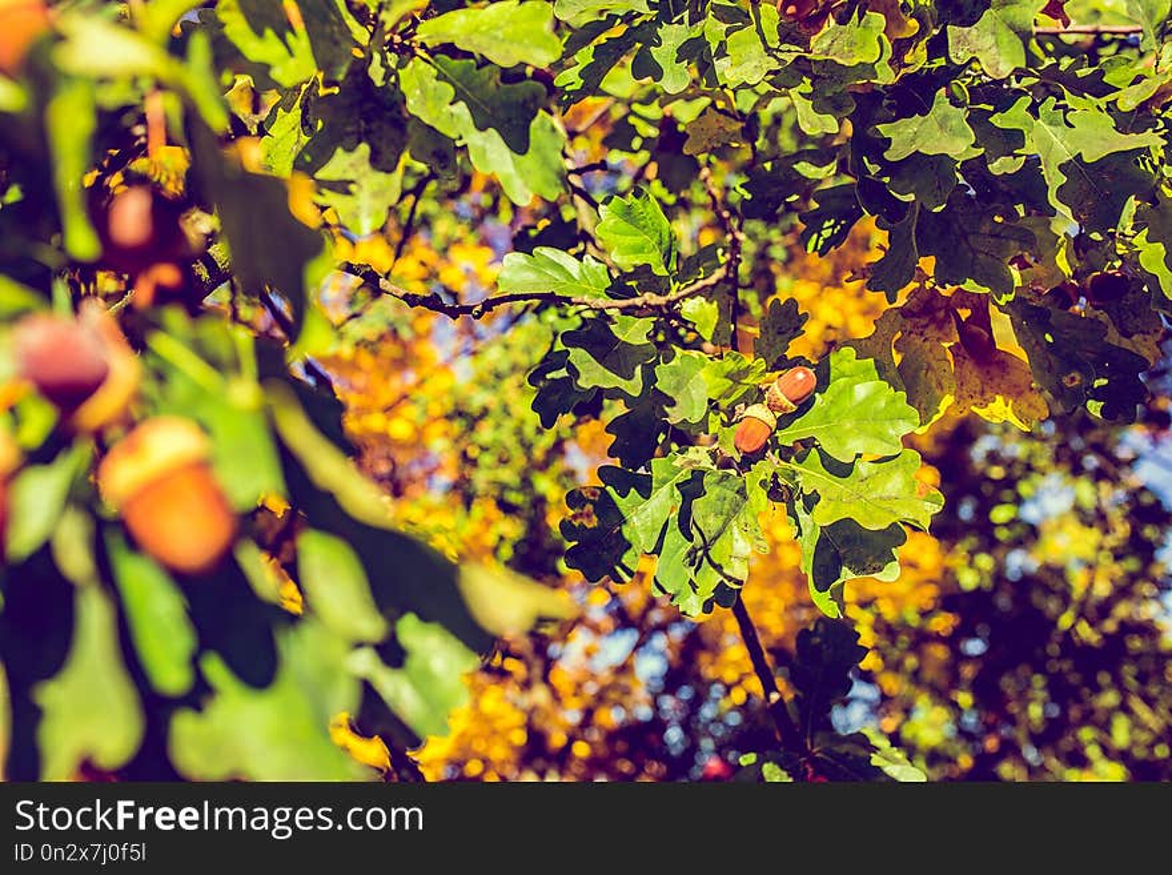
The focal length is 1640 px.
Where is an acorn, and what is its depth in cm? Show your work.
Position in the image: (169, 494)
Endpoints: (135, 429), (208, 570)
Span in pixels = sqrt((208 - 135)^2 + (570 - 429)^2) = 159 px
Real span: about 2.6 cm
Distance = focal length * real span / span in pixels = 1640 * 2.6 / 159 = 26.8 cm
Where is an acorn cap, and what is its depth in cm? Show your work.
Position in the image: (149, 457)
Endpoints: (97, 486), (201, 429)
Span in pixels = sqrt((201 - 97)^2 + (486 - 429)^2) = 119 px
Real span: about 1.9 cm
Distance = focal length * real span / span in pixels = 1640 * 1.9 / 119 = 26.2 cm
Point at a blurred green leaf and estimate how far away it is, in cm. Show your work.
Position in the image: (89, 697)
Endpoints: (73, 777), (100, 589)
Span in pixels = sqrt((100 - 73)^2 + (777 - 589)^2) = 190 px
Real span: about 3.1 cm
Distance = focal length * real span / span in pixels = 1640 * 3.1 / 190 = 26.8 cm
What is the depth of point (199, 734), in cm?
26.9
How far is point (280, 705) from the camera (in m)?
0.268
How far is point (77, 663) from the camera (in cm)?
26.6
